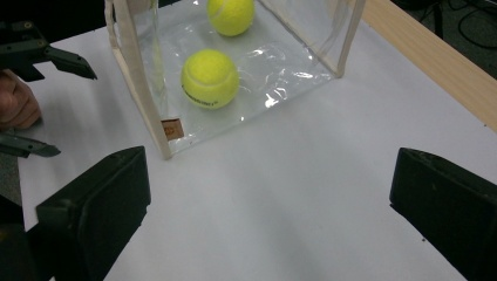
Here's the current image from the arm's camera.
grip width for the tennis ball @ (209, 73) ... 6.3 centimeters.
